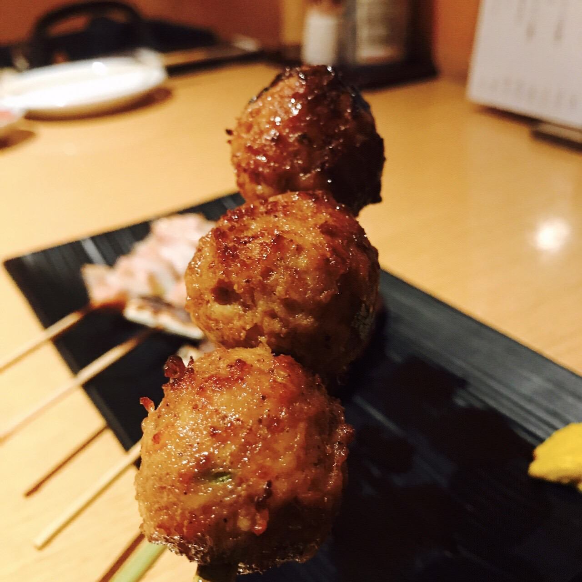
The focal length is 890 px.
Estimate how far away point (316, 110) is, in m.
0.193
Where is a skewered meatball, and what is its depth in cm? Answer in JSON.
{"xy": [242, 461], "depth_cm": 14.9}
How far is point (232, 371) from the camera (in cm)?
15.9
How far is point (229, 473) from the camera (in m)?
0.149
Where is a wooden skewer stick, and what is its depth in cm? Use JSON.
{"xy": [87, 498], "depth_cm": 19.5}
